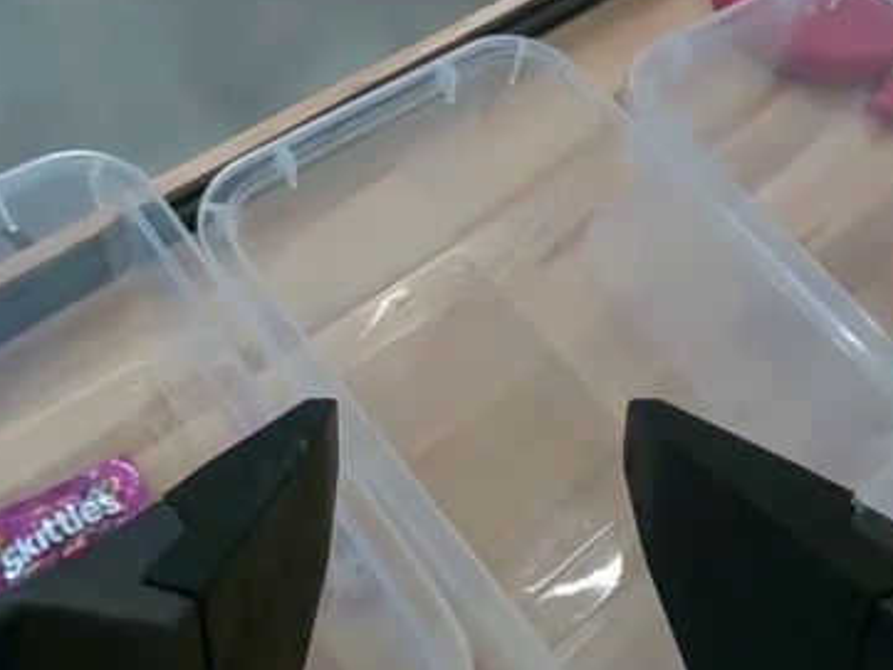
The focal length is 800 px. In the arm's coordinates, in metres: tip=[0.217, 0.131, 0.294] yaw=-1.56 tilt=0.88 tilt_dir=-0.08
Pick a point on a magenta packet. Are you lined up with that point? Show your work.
Magenta packet: pixel (50, 525)
Spot straight below the gripper: (397, 625)
Gap right in the image ≈ -0.154 m
Gap up in the image ≈ 0.059 m
Image right, in the arm's axes = (cos(yaw), sin(yaw)) = (cos(-1.56), sin(-1.56)) = (0.011, -1.000)
Image up, in the arm's axes = (-sin(yaw), cos(yaw)) = (1.000, 0.011)
Move = gap right × image right + gap up × image up = -0.154 × (0.011, -1.000) + 0.059 × (1.000, 0.011) = (0.057, 0.155) m
New position = tip + move = (0.217, 0.131) + (0.057, 0.155) = (0.274, 0.286) m
Length of the move = √(0.057² + 0.155²) = 0.165 m
Lined up (within 0.02 m)? 0.165 ≥ 0.02, so no
